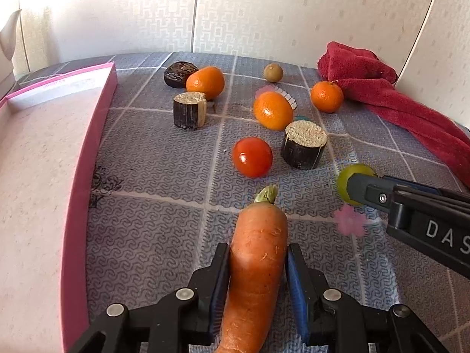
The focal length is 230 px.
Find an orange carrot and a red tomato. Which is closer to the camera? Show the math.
Orange carrot: at (257, 249), depth ~ 10.2 cm
Red tomato: at (251, 154), depth ~ 15.8 cm
Comparison: 10.2 < 15.8
Closer: orange carrot
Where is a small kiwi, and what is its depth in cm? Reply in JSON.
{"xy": [272, 73], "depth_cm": 27.0}
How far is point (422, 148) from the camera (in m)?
0.264
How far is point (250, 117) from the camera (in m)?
0.221
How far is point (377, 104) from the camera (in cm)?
26.6
